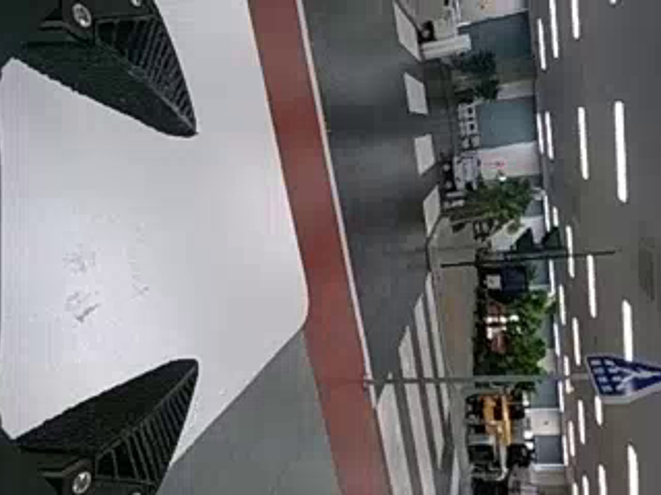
**Figure out whether pixel 34,368 or pixel 579,81 is nearer the camera. Reply in plain English.**
Comparing pixel 579,81 with pixel 34,368, the nearer to the camera is pixel 34,368.

**Using depth, how far is pixel 319,355 from pixel 604,79 (meters)? Reply in plain English.**
The segment joining pixel 319,355 and pixel 604,79 has a length of 5.86 m.

**What's nearer the camera in this picture, pixel 310,308 or pixel 606,145? Reply in plain English.**
Between pixel 310,308 and pixel 606,145, the one that comes first in depth is pixel 310,308.

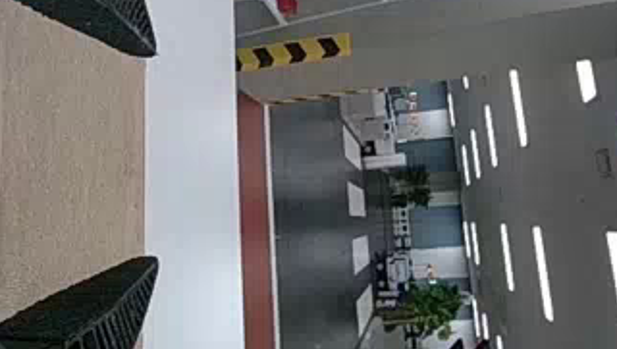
**Figure out whether the towel @ 64,157 or pixel 554,282 is nearer the camera. Reply in plain English.**
Comparing pixel 554,282 with the towel @ 64,157, the nearer to the camera is the towel @ 64,157.

**Using depth, how far is pixel 508,261 from the towel @ 64,157 (meters)? Reply in plain English.**
The segment joining pixel 508,261 and the towel @ 64,157 has a length of 9.05 m.

**What's nearer the camera in this picture, pixel 141,249 or pixel 290,68? Reply in plain English.**
Between pixel 141,249 and pixel 290,68, the one that comes first in depth is pixel 141,249.

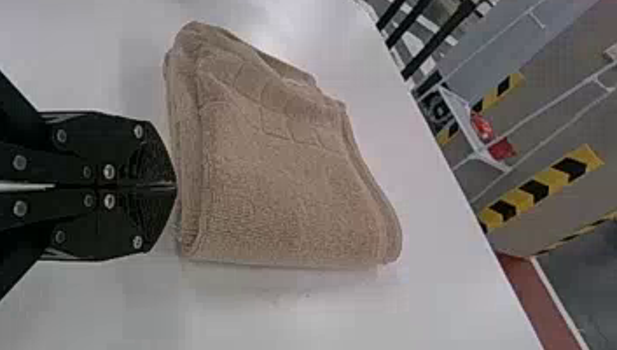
**Figure out whether pixel 584,104 or pixel 514,86 is nearer the camera. Reply in plain English.**
Comparing pixel 514,86 with pixel 584,104, the nearer to the camera is pixel 584,104.

**Using depth, how far is pixel 584,104 from pixel 500,273 (meters)? Reply in plain English.**
The segment joining pixel 584,104 and pixel 500,273 has a length of 1.85 m.

**What's nearer the camera in this picture, pixel 539,116 or pixel 25,21? Reply in plain English.**
Between pixel 539,116 and pixel 25,21, the one that comes first in depth is pixel 25,21.

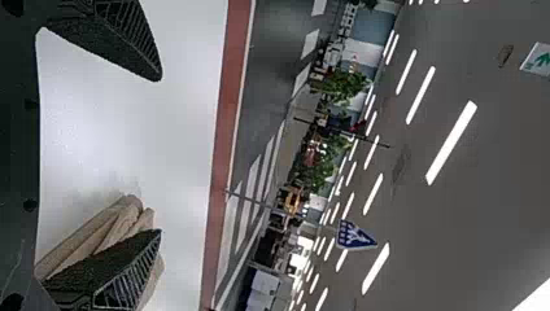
**Figure out whether pixel 231,162 or pixel 190,281 is nearer the camera. Reply in plain English.**
Comparing pixel 190,281 with pixel 231,162, the nearer to the camera is pixel 190,281.

**Using depth, how far is pixel 273,262 from pixel 475,246 (meters)? Reply in plain English.**
The segment joining pixel 273,262 and pixel 475,246 has a length of 7.84 m.

**What's nearer the camera in this picture, pixel 493,296 or pixel 475,246? Reply in plain English.**
Between pixel 493,296 and pixel 475,246, the one that comes first in depth is pixel 493,296.

